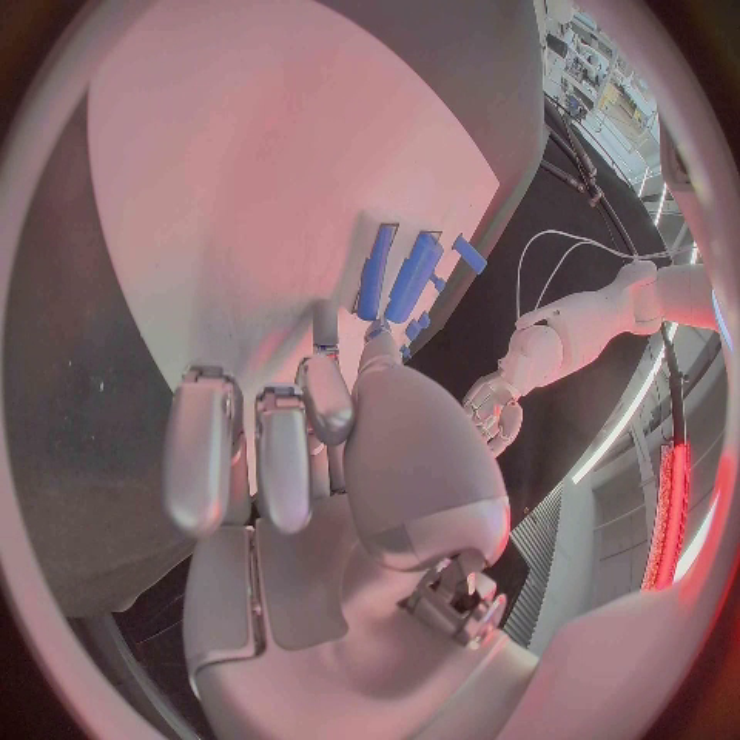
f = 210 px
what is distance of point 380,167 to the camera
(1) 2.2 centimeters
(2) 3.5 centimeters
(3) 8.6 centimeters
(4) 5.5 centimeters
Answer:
3
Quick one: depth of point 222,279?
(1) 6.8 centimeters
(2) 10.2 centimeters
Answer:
1
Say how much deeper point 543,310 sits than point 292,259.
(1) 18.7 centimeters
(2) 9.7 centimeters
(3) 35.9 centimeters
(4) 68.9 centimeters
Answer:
1
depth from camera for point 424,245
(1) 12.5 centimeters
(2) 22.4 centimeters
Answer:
1
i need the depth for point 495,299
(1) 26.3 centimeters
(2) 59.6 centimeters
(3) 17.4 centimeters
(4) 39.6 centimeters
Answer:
2
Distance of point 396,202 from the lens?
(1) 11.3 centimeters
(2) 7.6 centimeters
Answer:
1
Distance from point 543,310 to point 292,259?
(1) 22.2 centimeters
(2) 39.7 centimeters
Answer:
2
